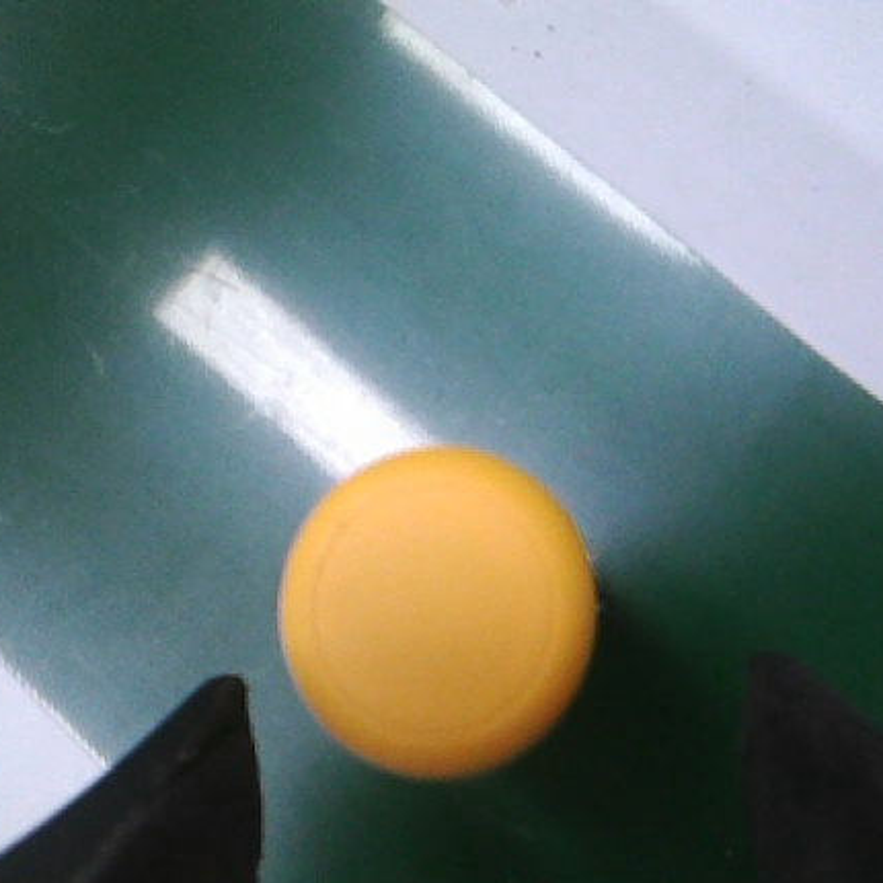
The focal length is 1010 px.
the yellow button located at column 438, row 608 width across - 0.04 m
the yellow button located at column 438, row 608 distance from lens - 0.12 m
